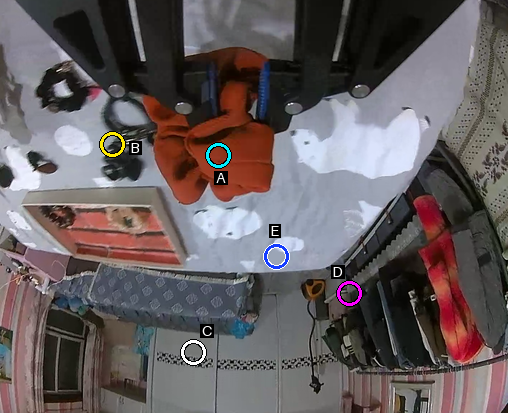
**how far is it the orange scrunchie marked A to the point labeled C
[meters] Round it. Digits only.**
3.6

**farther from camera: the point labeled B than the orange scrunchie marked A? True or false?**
True.

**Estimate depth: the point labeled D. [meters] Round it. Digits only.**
2.4

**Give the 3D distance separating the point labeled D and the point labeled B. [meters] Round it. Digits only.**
2.8

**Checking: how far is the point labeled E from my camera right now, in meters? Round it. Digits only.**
0.5

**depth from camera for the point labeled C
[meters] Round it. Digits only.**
2.8

